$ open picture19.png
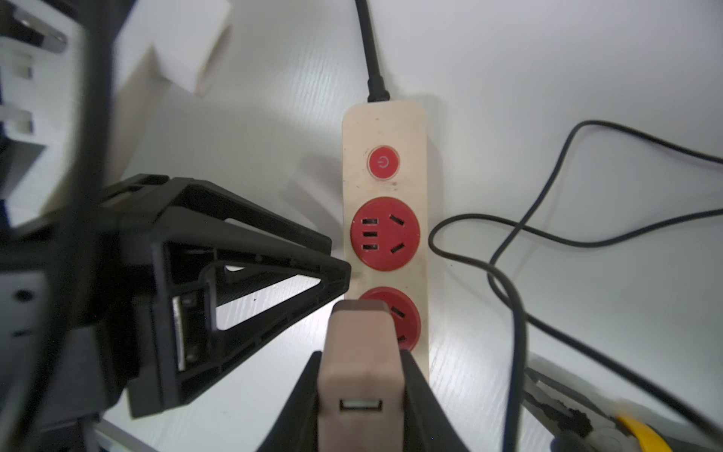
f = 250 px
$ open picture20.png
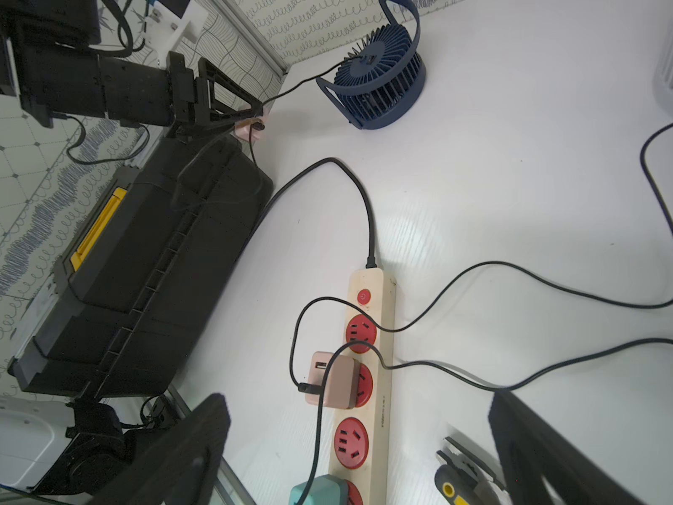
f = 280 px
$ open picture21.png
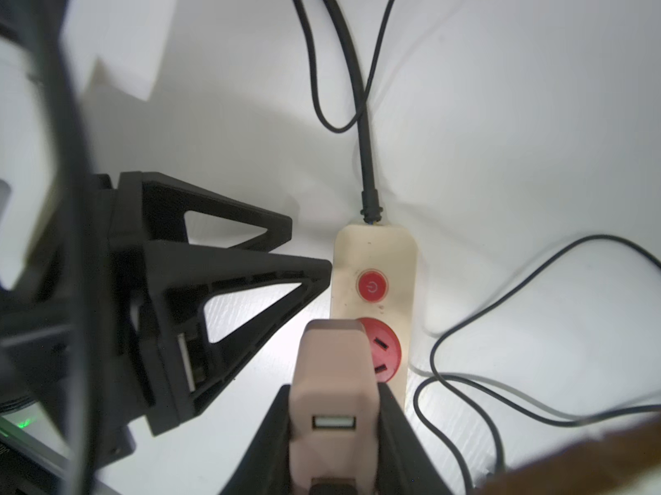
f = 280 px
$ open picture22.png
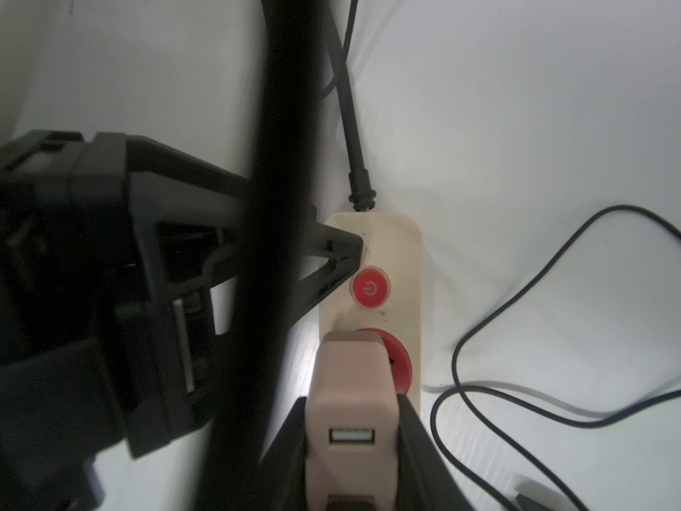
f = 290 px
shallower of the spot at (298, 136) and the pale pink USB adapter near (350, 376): pale pink USB adapter near (350, 376)
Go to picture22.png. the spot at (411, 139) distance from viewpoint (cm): 14.1
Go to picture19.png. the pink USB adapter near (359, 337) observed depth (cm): 8.6
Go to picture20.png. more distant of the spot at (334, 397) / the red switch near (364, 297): red switch near (364, 297)
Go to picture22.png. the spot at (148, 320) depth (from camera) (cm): 6.3
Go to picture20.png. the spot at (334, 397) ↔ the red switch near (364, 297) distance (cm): 10.1
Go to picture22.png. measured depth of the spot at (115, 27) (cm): 14.6
